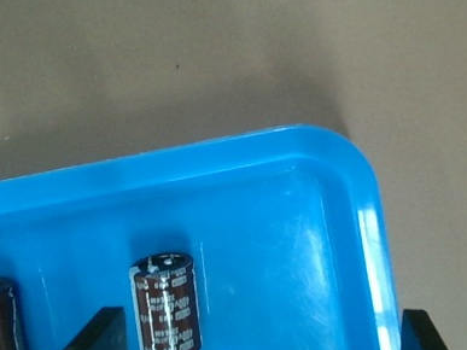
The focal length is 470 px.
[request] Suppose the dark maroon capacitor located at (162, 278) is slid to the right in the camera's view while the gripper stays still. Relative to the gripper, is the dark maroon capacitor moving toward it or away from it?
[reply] Toward it.
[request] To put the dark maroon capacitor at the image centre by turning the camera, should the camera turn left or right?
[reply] Left.
